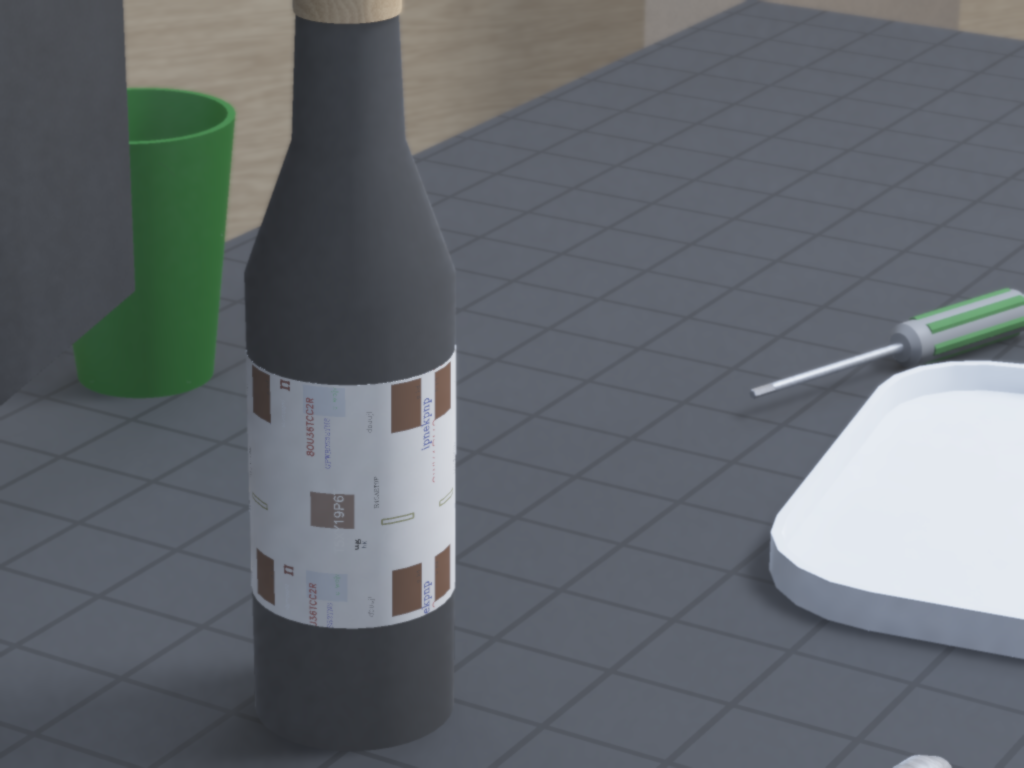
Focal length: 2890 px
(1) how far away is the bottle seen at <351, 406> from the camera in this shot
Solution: about 80.3 cm
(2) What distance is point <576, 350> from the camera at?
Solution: about 114.8 cm
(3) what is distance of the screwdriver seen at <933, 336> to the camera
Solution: about 112.8 cm
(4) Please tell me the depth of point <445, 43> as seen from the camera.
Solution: about 360.0 cm
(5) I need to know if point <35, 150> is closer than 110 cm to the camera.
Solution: yes
